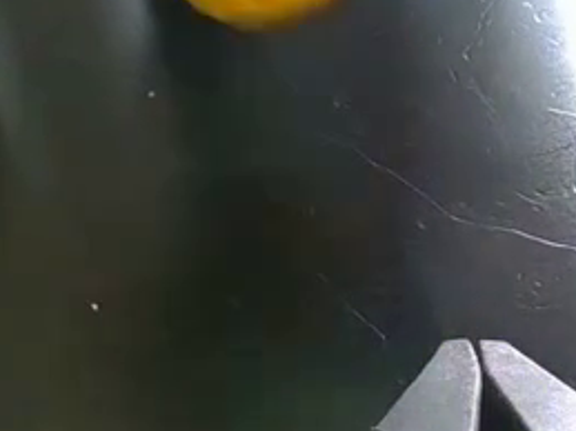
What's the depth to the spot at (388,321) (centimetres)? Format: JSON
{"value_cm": 21.4}
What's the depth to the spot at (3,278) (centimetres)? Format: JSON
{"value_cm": 23.6}
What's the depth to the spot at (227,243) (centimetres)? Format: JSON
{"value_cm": 24.2}
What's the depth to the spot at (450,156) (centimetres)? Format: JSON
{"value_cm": 27.3}
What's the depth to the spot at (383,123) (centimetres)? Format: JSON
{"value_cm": 29.1}
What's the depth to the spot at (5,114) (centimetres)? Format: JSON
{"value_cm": 30.3}
